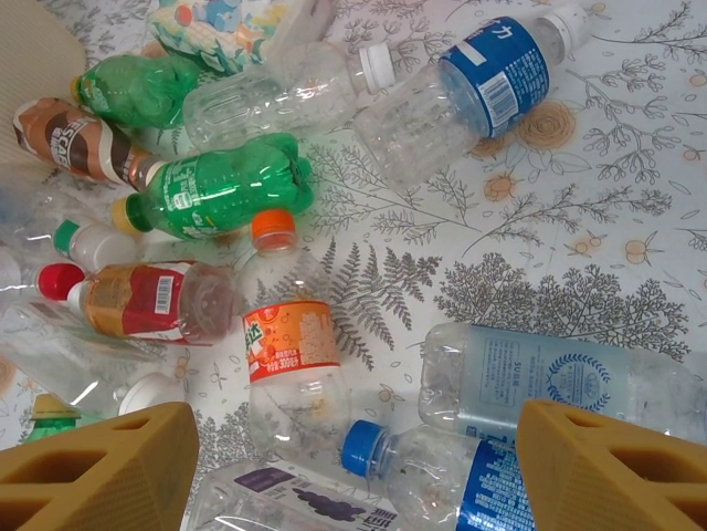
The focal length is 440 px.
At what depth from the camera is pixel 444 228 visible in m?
0.307

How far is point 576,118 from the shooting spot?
0.300 meters

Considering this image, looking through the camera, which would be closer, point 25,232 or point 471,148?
point 471,148

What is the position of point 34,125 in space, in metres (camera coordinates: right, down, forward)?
(-0.276, -0.120, 0.372)

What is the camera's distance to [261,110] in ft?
1.048

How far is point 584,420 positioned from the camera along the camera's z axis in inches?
3.18

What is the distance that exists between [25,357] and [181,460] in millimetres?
299

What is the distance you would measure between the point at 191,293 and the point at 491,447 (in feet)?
0.677

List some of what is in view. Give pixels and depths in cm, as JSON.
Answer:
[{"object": "orange-labelled bottle", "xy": [289, 354], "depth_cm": 25.4}]

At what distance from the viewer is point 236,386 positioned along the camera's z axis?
1.051 feet

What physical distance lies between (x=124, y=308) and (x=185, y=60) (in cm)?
21.6

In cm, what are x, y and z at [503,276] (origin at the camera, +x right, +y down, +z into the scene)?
(9.8, 0.8, 28.6)

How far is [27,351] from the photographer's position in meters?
0.308

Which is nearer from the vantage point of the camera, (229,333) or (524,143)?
(524,143)

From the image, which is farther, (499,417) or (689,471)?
(499,417)

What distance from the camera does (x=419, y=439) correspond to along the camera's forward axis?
23.6cm

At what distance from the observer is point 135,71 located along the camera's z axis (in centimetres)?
35.7

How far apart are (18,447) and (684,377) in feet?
0.827
